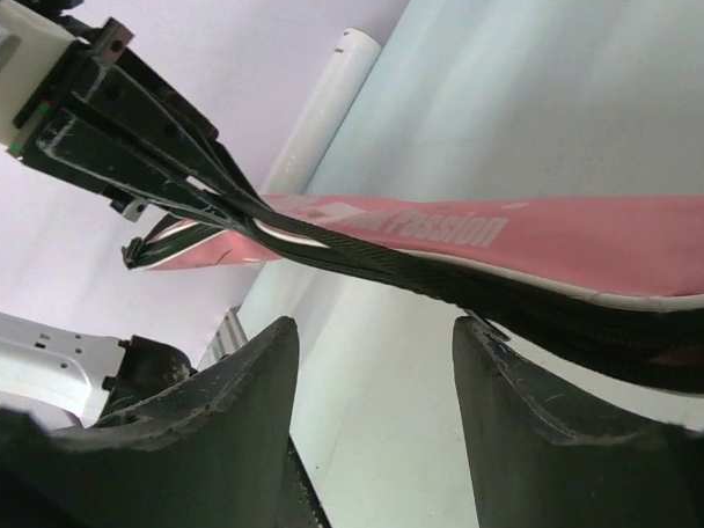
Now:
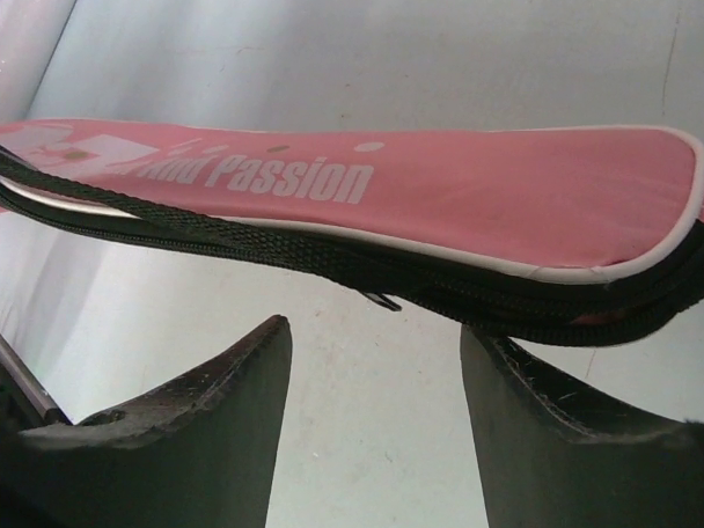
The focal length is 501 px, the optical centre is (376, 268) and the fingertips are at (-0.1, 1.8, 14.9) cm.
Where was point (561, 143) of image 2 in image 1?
[695, 208]
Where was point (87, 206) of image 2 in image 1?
[300, 239]
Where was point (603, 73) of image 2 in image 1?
out of view
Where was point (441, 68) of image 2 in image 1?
[637, 151]
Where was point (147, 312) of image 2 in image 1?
[361, 349]
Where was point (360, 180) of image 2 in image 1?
[495, 228]
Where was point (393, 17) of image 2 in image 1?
[596, 108]
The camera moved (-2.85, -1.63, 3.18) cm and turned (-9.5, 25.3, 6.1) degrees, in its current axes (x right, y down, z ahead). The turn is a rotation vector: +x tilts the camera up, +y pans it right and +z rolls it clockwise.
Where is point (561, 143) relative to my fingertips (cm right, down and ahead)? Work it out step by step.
Match in image 1: (695, 208)
Lens distortion: small
With the camera's turn undone = (695, 208) rotated by (9.5, -25.3, -6.1) degrees = (434, 117)
Shift in x = 434 - 561 = -127 px
Pixels from centre = 434 - 376 = 58 px
Depth = (focal length × move right - pixels from centre × move ahead) / shift = (501 × (-2.85) - 58 × 3.18) / (-127) = (-1427.85 - 184.44) / (-127) = -1612.29 / (-127) = 12.7 cm
Right of the camera = (x - centre x) × depth / focal length = (561 - 376) × 12.7 / 501 = 4.7 cm
Down from the camera = (y - centre y) × depth / focal length = (143 - 268) × 12.7 / 501 = -3.2 cm
Offset = (right, down, depth) - fingertips = (4.7, -3.2, 12.7) - (-0.1, 1.8, 14.9) = (4.8, -5.0, -2.2) cm
Would closing now pinch that exact spot? no
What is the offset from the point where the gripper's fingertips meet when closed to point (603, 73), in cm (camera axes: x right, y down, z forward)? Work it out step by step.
Match in image 1: out of view, so can't triangulate
Estimated depth ≈ 21.7 cm
Right of the camera ≈ 10.0 cm
Down from the camera ≈ -8.5 cm
Offset = (right, down, depth) - fingertips = (10.0, -8.5, 21.7) - (-0.1, 1.8, 14.9) = (10.1, -10.3, 6.8) cm
Would closing now pinch that exact spot? no
